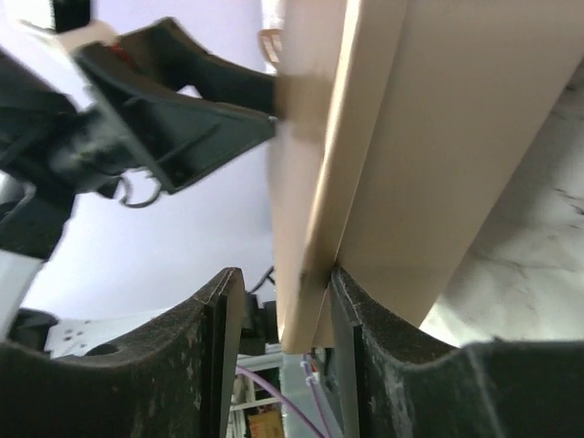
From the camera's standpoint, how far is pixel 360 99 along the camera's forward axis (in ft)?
0.346

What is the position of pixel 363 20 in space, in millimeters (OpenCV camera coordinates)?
(17, -48, 92)

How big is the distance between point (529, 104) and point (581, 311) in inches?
3.06

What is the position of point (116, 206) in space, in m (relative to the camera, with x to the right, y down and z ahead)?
(-0.342, -0.024, 0.752)

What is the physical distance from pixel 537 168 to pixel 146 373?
0.152 m

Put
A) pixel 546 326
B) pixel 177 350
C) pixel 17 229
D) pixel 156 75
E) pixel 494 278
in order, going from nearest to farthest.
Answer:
1. pixel 177 350
2. pixel 546 326
3. pixel 494 278
4. pixel 156 75
5. pixel 17 229

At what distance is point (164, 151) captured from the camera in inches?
9.77

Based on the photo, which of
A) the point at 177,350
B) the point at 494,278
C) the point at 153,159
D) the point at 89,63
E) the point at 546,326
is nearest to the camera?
the point at 177,350

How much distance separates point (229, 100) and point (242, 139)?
0.243 ft

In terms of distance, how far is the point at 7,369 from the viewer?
34mm

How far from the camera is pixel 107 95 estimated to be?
0.736 feet

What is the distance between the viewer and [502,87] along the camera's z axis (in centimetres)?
10.6

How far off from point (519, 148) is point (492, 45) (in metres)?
0.037

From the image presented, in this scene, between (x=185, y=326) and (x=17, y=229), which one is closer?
(x=185, y=326)

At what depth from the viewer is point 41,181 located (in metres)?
0.304

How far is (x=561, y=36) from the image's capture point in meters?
0.098

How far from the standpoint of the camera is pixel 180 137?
0.243 metres

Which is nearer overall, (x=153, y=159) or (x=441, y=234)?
(x=441, y=234)

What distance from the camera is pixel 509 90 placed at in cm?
10.7

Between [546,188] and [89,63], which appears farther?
[89,63]

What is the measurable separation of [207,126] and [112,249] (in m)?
0.631

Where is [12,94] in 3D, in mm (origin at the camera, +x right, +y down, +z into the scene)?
(-192, -86, 266)

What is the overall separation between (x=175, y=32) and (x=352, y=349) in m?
0.287
